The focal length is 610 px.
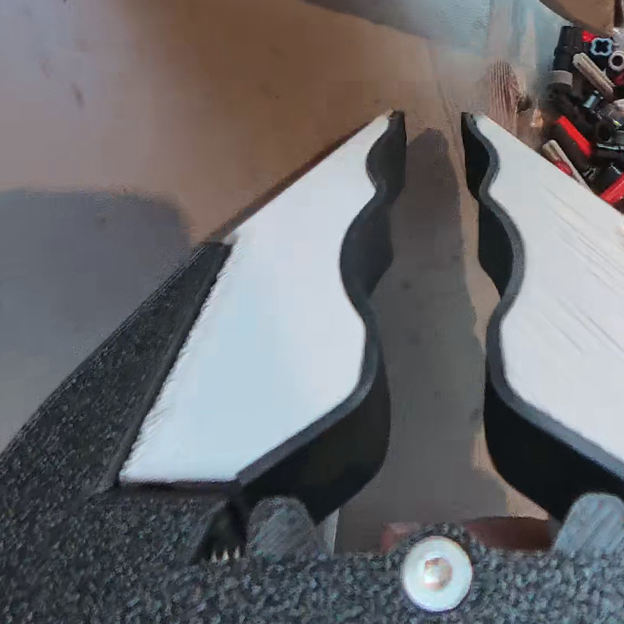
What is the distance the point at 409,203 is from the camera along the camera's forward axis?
0.156 metres

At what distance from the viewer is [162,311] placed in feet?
0.297

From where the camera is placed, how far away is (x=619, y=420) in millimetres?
67

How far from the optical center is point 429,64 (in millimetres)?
161

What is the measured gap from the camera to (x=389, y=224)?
0.505 ft

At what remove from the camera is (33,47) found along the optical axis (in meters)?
0.144
